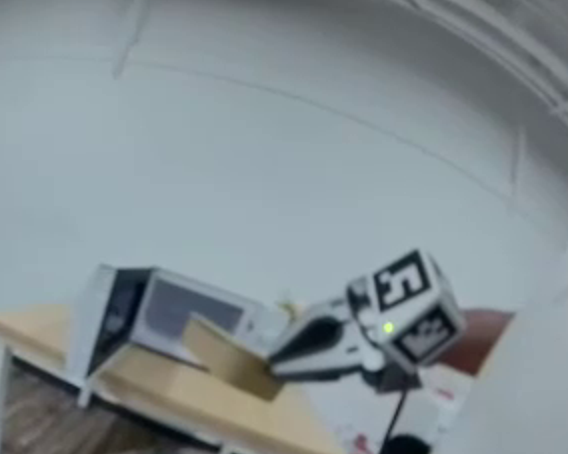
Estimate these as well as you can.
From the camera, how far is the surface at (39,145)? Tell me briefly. It's about 1.49 m away.
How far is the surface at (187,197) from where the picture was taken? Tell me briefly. Maybe 1.62 m.
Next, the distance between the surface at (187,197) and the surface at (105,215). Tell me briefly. Close to 0.48 m.
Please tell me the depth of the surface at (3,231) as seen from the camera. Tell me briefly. 1.35 m, roughly.
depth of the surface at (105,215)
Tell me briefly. The depth is 1.51 m.
